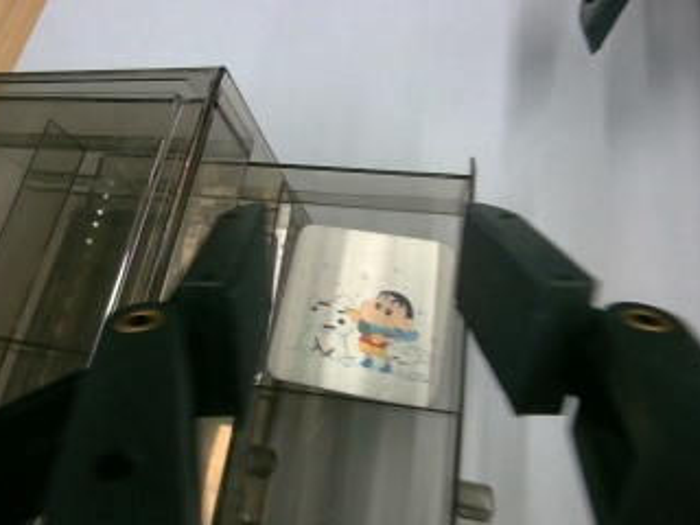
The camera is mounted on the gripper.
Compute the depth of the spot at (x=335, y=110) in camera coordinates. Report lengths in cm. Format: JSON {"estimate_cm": 24.7}
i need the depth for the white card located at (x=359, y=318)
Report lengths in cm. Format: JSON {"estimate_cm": 16.1}
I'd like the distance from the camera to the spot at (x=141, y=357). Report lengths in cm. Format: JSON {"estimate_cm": 6.6}
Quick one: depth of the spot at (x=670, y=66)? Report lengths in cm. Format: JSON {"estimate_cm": 22.5}
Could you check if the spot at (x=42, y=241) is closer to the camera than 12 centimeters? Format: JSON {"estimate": false}
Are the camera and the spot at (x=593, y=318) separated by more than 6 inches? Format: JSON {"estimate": false}
